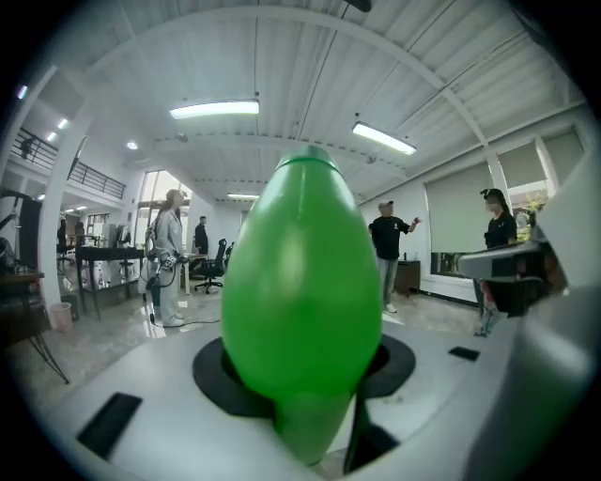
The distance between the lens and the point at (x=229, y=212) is 5.05 m.
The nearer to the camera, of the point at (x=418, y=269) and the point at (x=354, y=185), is the point at (x=418, y=269).
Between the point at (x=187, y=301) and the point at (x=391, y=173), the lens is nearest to the point at (x=187, y=301).
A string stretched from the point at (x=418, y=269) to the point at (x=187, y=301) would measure 4.90 m.
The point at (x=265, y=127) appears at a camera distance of 1.95 m.
